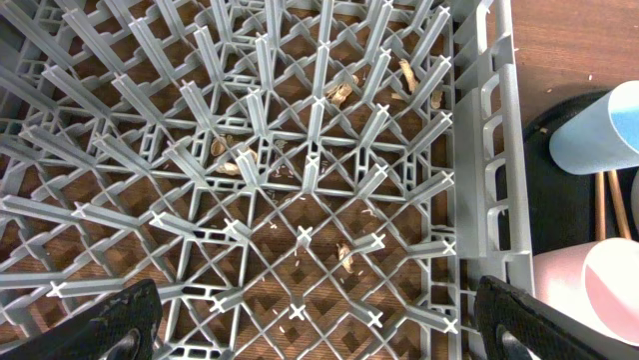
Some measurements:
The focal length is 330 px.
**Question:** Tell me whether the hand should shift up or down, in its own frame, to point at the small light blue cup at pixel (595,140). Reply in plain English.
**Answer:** Go down.

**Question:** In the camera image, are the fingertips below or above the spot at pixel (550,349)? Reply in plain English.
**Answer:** In the camera image, the fingertips are above the spot at pixel (550,349).

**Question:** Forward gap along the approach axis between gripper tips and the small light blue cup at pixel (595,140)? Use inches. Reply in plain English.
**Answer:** 8.6 in or so.

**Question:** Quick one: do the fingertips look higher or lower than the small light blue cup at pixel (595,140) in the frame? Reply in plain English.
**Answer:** In the frame, the fingertips appear lower than the small light blue cup at pixel (595,140).

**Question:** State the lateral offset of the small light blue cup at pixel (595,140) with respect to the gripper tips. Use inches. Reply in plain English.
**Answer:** 10.3 in right.

